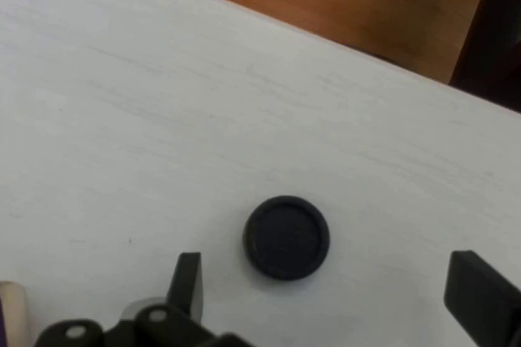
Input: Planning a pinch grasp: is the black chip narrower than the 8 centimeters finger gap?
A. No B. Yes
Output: B.
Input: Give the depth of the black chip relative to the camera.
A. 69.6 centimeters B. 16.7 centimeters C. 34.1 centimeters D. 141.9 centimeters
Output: B.
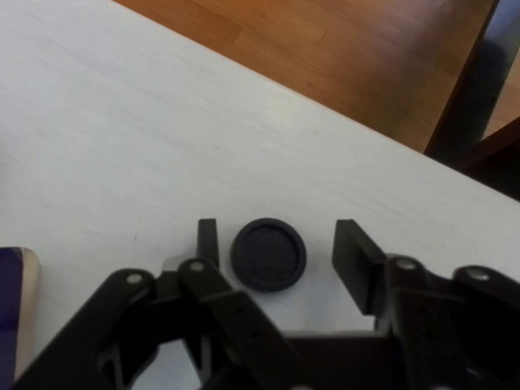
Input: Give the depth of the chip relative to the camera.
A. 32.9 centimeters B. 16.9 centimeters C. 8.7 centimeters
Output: B.
